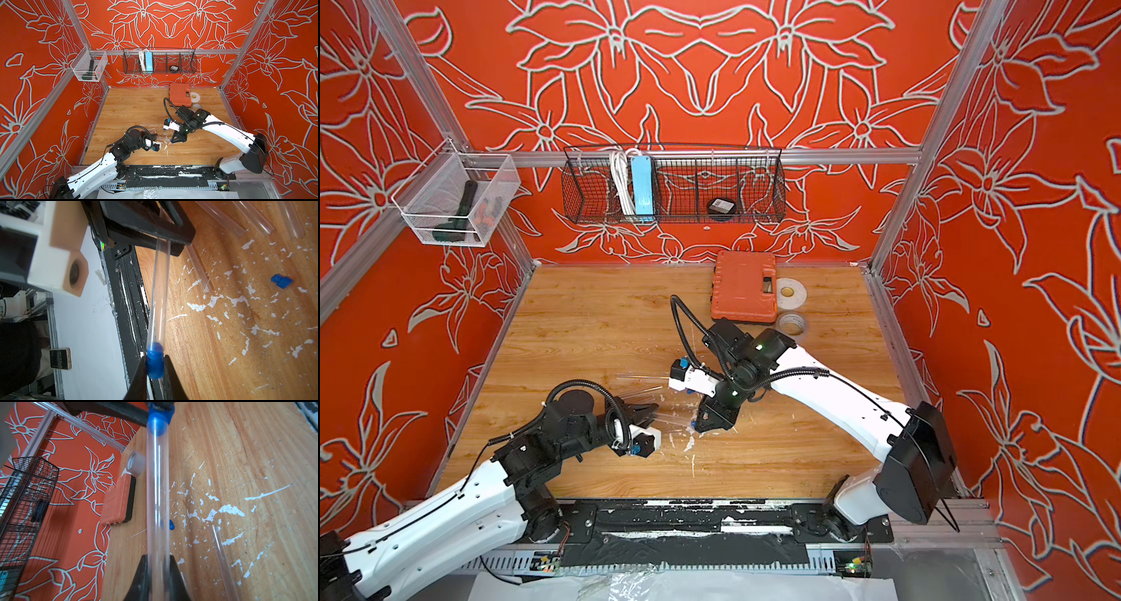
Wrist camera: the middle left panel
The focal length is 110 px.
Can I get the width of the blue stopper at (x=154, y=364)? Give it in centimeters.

Something like 1.3 centimeters.

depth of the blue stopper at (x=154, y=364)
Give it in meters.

Its depth is about 0.084 meters.

